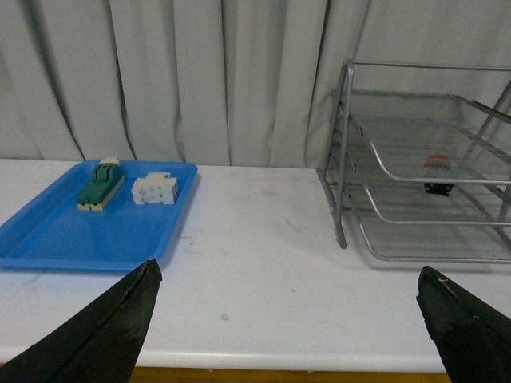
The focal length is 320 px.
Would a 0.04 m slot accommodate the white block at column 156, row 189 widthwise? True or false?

False

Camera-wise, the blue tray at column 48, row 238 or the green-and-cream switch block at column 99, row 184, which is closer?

The blue tray

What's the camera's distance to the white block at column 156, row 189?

Roughly 0.594 m

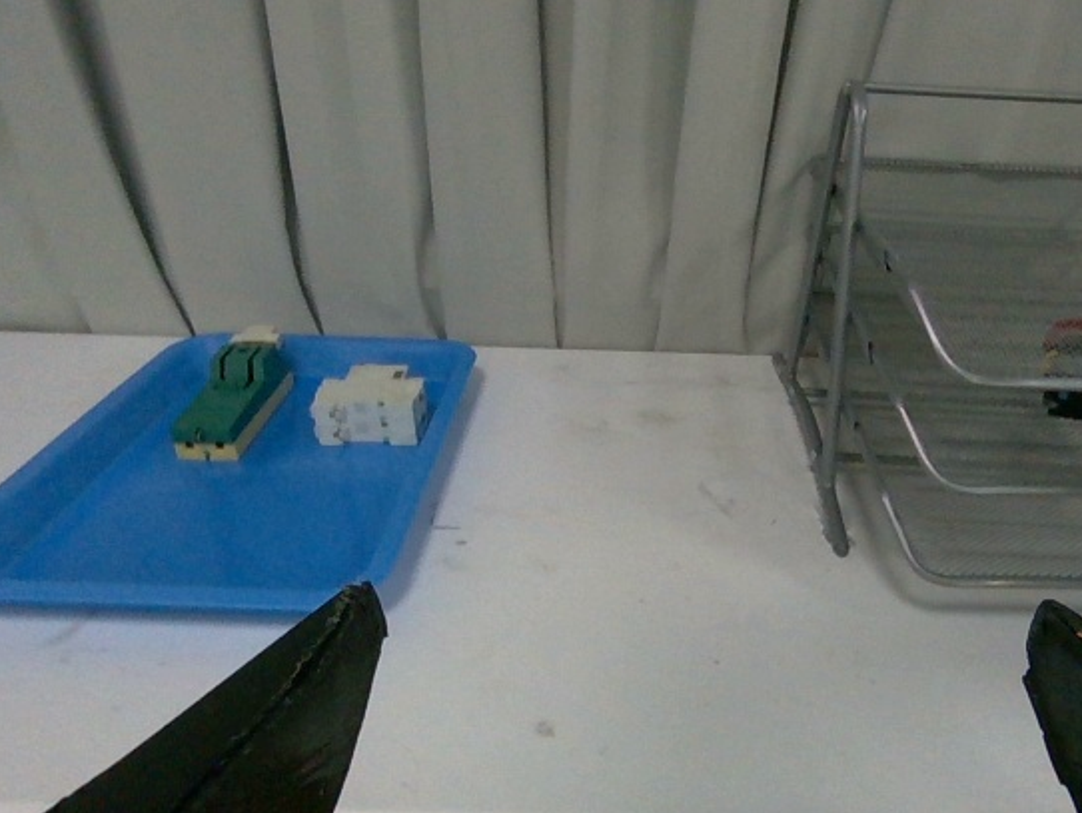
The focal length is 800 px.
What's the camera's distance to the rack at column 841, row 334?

Roughly 0.523 m

